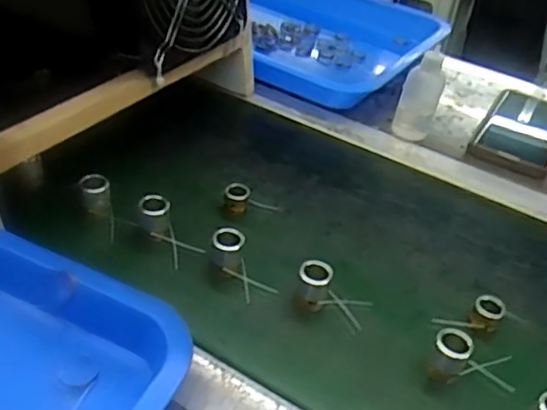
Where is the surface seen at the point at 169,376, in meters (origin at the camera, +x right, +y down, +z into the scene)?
(-0.057, 0.094, 0.327)

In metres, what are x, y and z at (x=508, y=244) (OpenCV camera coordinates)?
(0.195, 0.034, 0.527)

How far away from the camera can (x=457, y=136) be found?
0.636m

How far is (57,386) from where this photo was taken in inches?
13.52

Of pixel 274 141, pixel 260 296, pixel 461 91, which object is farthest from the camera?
pixel 461 91

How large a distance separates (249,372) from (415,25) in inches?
23.08

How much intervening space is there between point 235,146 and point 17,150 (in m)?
0.222

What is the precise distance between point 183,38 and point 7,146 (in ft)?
0.605

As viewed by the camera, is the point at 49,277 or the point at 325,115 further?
the point at 325,115

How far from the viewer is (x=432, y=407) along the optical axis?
38.9 cm

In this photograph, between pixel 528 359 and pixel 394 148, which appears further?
pixel 394 148

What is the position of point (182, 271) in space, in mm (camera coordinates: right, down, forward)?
(-68, 49, 447)

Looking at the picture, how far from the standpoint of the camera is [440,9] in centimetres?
196.2

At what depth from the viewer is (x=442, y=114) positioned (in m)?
0.680

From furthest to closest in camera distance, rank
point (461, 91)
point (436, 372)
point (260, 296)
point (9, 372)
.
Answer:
point (461, 91), point (260, 296), point (436, 372), point (9, 372)

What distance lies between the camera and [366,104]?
673 mm

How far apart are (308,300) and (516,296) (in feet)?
0.551

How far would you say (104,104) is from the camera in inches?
19.25

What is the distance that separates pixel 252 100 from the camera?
645 mm

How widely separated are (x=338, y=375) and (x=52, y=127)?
0.272m

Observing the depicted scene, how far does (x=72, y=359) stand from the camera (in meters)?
0.354

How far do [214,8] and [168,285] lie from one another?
0.855 feet

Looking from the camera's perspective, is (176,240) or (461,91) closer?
(176,240)
